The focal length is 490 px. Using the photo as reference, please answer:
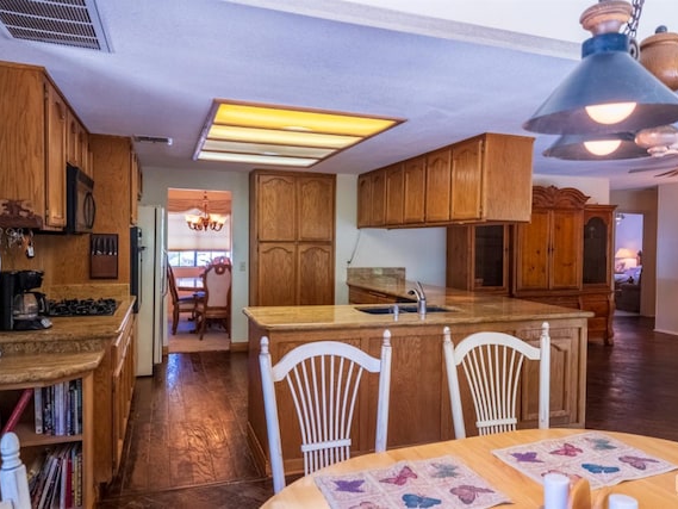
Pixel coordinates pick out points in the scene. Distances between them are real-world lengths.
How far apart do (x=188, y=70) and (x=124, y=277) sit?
2114 millimetres

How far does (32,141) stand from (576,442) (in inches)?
104

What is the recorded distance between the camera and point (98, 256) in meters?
3.72

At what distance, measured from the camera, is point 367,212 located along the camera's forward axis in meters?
5.74

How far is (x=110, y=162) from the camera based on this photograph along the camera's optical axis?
379cm

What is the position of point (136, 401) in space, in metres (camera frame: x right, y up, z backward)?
(-1.71, -1.24, -4.12)

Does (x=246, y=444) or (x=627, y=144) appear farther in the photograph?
(x=246, y=444)

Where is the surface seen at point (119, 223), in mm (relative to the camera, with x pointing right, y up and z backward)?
(-1702, 241, -3784)

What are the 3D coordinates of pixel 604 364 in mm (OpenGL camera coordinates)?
(2962, -1222, -5411)

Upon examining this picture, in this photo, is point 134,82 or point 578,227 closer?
point 134,82

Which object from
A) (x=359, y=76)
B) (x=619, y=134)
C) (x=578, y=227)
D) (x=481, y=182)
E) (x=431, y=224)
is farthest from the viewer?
(x=578, y=227)

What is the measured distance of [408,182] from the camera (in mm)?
4775

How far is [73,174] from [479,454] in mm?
2630

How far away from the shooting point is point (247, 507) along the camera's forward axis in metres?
2.52

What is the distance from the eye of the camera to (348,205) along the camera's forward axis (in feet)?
19.7

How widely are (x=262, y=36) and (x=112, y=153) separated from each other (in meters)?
2.39

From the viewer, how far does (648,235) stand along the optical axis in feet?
28.6

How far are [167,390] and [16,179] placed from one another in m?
2.63

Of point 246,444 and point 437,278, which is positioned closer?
point 246,444

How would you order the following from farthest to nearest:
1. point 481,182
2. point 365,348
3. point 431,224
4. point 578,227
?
point 578,227, point 431,224, point 481,182, point 365,348

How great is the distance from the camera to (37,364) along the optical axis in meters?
2.16

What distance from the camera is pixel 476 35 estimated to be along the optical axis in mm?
1904

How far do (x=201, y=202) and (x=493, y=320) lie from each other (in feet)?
23.0
